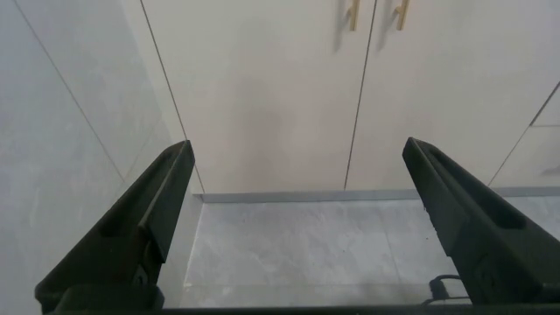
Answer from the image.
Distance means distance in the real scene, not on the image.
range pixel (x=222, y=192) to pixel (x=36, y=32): 54.4 cm
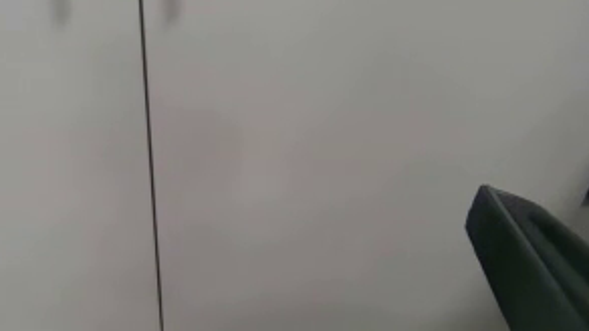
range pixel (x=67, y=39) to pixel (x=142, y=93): 7.3 cm
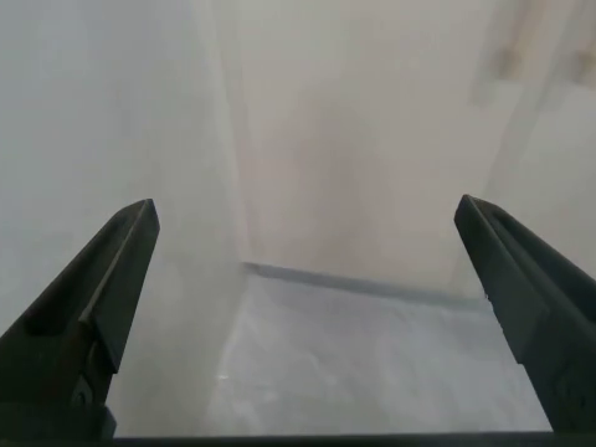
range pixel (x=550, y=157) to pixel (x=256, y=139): 42.8 cm
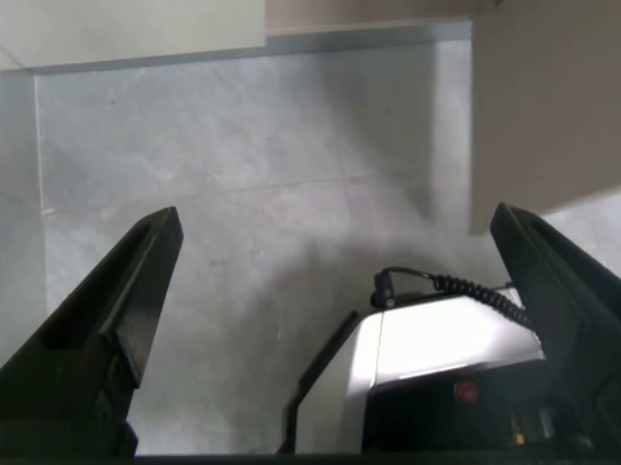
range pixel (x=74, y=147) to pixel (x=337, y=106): 49.6 cm
